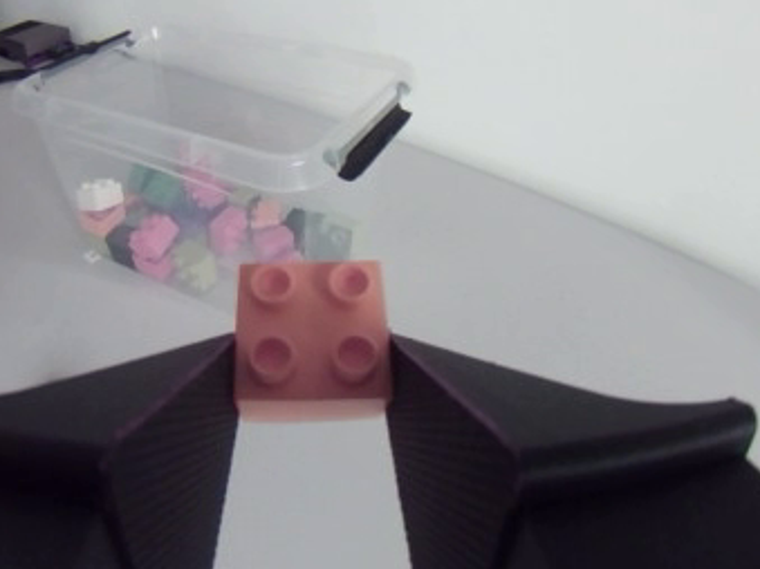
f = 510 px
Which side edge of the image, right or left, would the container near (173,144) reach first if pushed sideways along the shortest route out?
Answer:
Left.
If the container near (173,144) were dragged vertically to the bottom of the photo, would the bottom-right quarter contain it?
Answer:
No.
